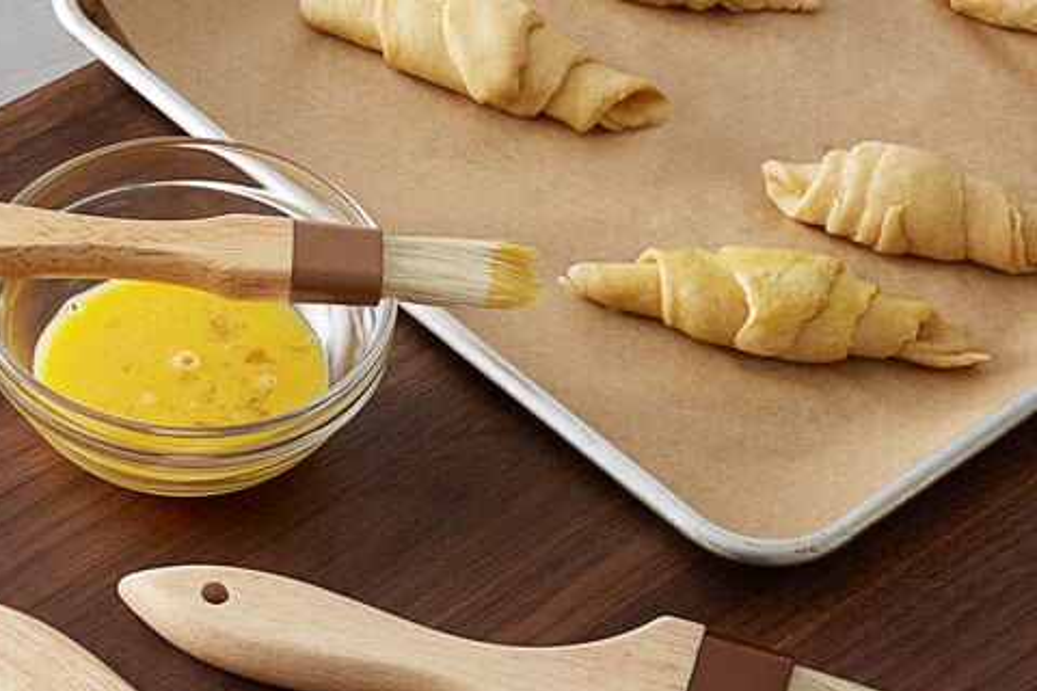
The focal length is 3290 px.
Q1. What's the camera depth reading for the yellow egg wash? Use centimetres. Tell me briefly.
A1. Along the camera's viewing axis, the yellow egg wash is 88.0 centimetres out.

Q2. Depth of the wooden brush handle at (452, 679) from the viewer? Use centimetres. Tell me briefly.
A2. The z-distance from the camera to the wooden brush handle at (452, 679) is 81.4 centimetres.

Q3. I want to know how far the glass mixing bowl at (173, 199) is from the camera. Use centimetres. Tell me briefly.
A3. From the viewpoint of this photo, the glass mixing bowl at (173, 199) is 93.6 centimetres away.

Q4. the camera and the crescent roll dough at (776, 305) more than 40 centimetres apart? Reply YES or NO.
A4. YES.

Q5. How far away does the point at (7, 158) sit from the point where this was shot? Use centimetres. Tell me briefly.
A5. Along the camera's viewing axis, the point at (7, 158) is 95.6 centimetres out.

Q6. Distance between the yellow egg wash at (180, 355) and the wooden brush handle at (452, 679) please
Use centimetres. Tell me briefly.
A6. The yellow egg wash at (180, 355) and the wooden brush handle at (452, 679) are 13.0 centimetres apart.

